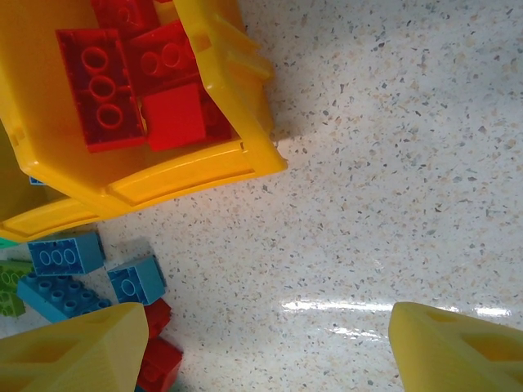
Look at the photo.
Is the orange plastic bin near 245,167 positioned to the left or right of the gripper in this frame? Relative to my fingers, the orange plastic bin near 245,167 is on my left.
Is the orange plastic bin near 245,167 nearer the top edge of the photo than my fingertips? Yes.
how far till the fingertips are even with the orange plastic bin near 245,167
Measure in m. In the gripper's forward direction, the gap from the tips to the orange plastic bin near 245,167 measures 0.090 m.
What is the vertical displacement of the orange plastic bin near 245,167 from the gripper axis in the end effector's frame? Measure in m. The gripper's vertical error to the orange plastic bin near 245,167, expressed in its own frame, is 0.012 m up.
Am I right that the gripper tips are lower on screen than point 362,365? No.
